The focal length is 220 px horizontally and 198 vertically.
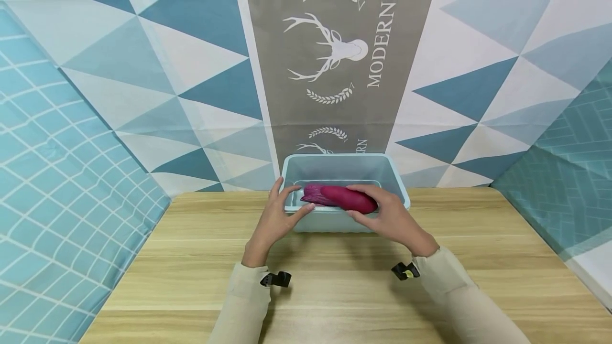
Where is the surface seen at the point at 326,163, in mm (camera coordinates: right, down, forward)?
(45, -26, 635)

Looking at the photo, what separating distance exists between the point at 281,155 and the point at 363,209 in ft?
0.995

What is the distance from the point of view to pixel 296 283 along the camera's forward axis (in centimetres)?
47.9

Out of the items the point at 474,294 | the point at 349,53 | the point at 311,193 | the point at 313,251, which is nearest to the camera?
the point at 474,294

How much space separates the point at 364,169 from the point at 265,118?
314 mm

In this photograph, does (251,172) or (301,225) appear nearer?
(301,225)

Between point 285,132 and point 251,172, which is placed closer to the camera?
point 285,132

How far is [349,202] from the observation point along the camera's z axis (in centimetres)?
42.8

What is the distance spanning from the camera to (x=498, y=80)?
442 millimetres

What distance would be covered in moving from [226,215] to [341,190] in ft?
1.207

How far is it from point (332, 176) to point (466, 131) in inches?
14.23

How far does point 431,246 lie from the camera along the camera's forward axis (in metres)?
0.351

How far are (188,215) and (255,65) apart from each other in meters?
0.481

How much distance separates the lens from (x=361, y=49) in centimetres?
41.7

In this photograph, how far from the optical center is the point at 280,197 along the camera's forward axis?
0.469 m

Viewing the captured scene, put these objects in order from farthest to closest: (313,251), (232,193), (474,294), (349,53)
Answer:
(232,193) > (313,251) > (349,53) > (474,294)

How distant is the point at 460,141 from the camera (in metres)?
0.558

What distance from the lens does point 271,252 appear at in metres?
0.541

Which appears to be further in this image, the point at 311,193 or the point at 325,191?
the point at 311,193

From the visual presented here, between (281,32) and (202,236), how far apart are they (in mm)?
555

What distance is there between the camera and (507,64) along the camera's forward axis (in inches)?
16.52

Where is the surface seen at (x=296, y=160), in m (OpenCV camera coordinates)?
(-0.042, -0.036, 0.619)

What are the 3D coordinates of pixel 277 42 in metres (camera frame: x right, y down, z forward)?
(-0.063, -0.265, 0.409)
